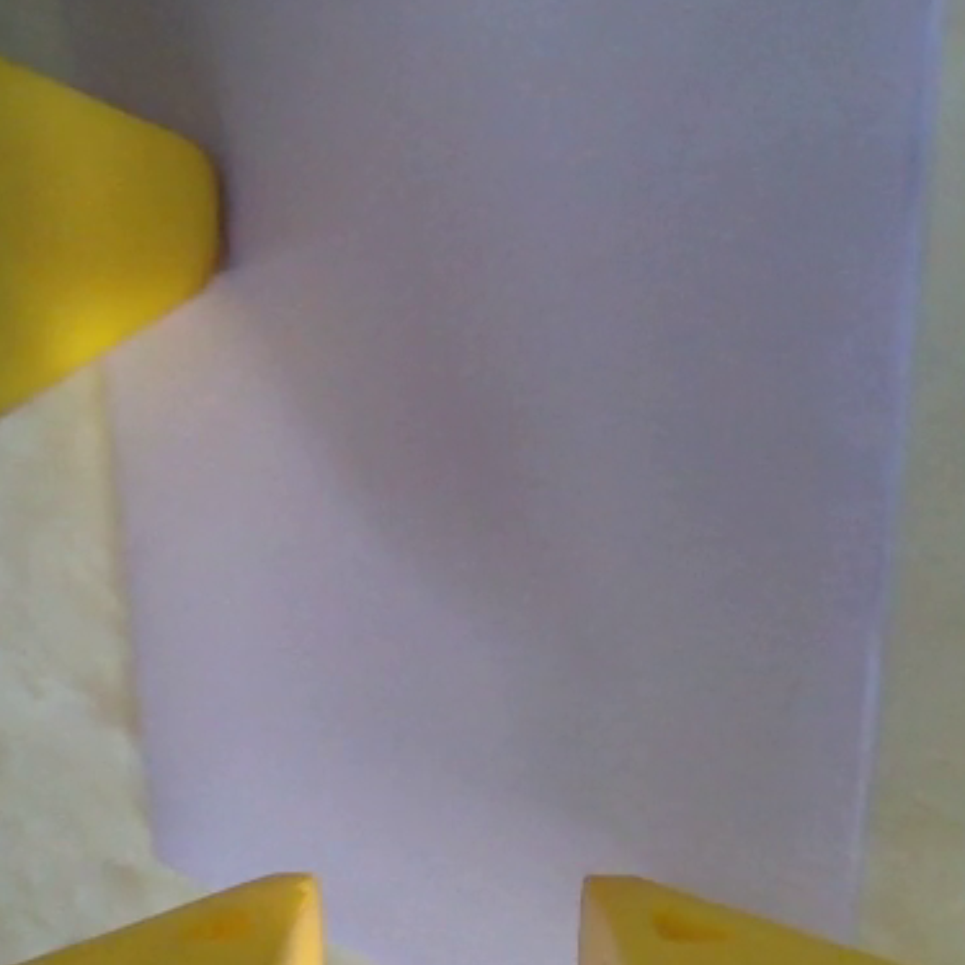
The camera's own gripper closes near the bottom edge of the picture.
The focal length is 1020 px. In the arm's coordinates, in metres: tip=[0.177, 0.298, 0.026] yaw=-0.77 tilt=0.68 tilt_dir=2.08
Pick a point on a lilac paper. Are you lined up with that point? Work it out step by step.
Lilac paper: at (512, 460)
Spot straight below the gripper: (554, 842)
Error right in the picture ≈ -0.006 m
Error up in the picture ≈ 0.040 m
Picture right, in the arm's axes = (cos(yaw), sin(yaw)) = (cos(-0.77), sin(-0.77)) = (0.718, -0.696)
Picture up, in the arm's axes = (-sin(yaw), cos(yaw)) = (0.696, 0.718)
Move = error right · picture right + error up · picture up = -0.006 · (0.718, -0.696) + 0.040 · (0.696, 0.718) = (0.024, 0.033) m
Goal = tip + move = (0.177, 0.298) + (0.024, 0.033) = (0.201, 0.331) m
Distance to move = √(0.024² + 0.033²) = 0.041 m
Lined up (within 0.02 m)? 0.041 ≥ 0.02, so no
